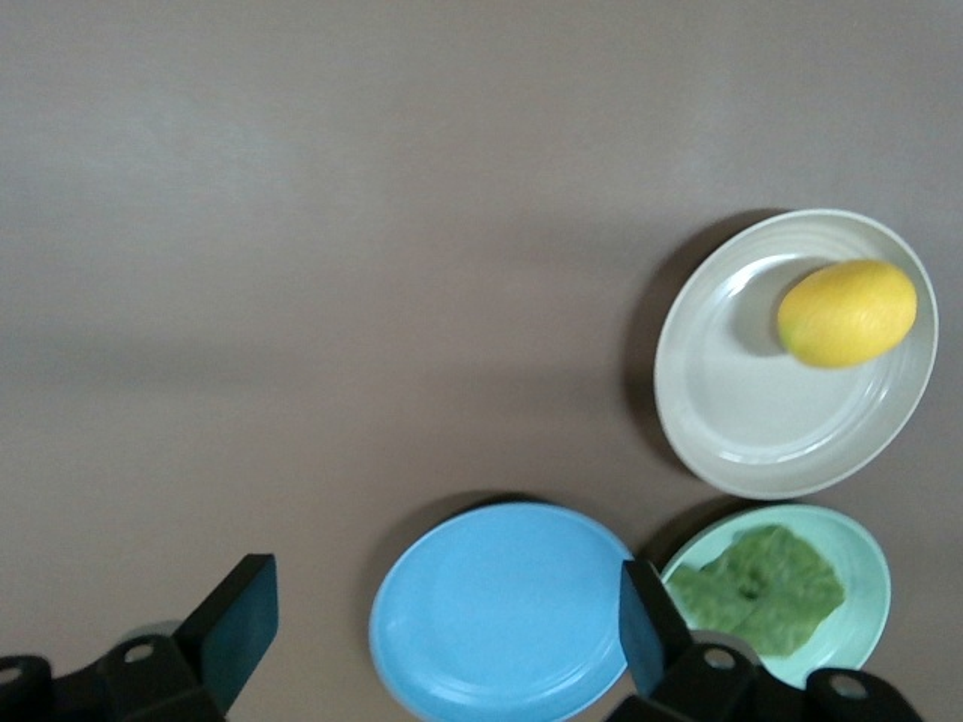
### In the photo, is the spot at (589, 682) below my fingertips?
yes

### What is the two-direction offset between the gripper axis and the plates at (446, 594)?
19 mm to the left; 127 mm down

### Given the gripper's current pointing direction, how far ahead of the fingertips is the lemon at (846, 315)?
181 mm

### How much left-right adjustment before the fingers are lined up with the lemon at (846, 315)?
220 mm to the right

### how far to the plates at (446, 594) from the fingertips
282 mm

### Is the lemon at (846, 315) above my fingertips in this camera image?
yes

